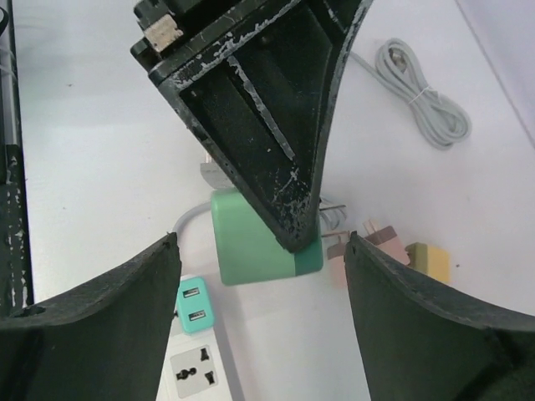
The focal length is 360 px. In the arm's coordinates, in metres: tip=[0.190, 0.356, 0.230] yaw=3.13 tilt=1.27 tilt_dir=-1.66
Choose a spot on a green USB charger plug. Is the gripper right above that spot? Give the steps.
Green USB charger plug: at (255, 261)
Going straight down, the gripper lands at: (263, 241)
Error right in the picture ≈ -0.003 m
Error up in the picture ≈ -0.007 m
Picture right, in the arm's axes = (cos(yaw), sin(yaw)) = (cos(3.13), sin(3.13)) = (-1.000, 0.012)
Picture up, in the arm's axes = (-sin(yaw), cos(yaw)) = (-0.012, -1.000)
Move = error right · picture right + error up · picture up = -0.003 · (-1.000, 0.012) + (-0.007) · (-0.012, -1.000) = (0.003, 0.007) m
Goal = tip + move = (0.190, 0.356) + (0.003, 0.007) = (0.193, 0.363) m
Distance to move = √(0.003² + 0.007²) = 0.008 m
Lined up (within 0.02 m)? 0.008 < 0.02, so yes
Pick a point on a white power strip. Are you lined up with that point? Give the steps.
White power strip: at (194, 378)
Going straight down, the gripper lands at: (263, 241)
Error right in the picture ≈ -0.011 m
Error up in the picture ≈ -0.067 m
Picture right, in the arm's axes = (cos(yaw), sin(yaw)) = (cos(3.13), sin(3.13)) = (-1.000, 0.012)
Picture up, in the arm's axes = (-sin(yaw), cos(yaw)) = (-0.012, -1.000)
Move = error right · picture right + error up · picture up = -0.011 · (-1.000, 0.012) + (-0.067) · (-0.012, -1.000) = (0.012, 0.067) m
Goal = tip + move = (0.190, 0.356) + (0.012, 0.067) = (0.202, 0.423) m
Distance to move = √(0.012² + 0.067²) = 0.068 m
Lined up (within 0.02 m)? 0.068 ≥ 0.02, so no
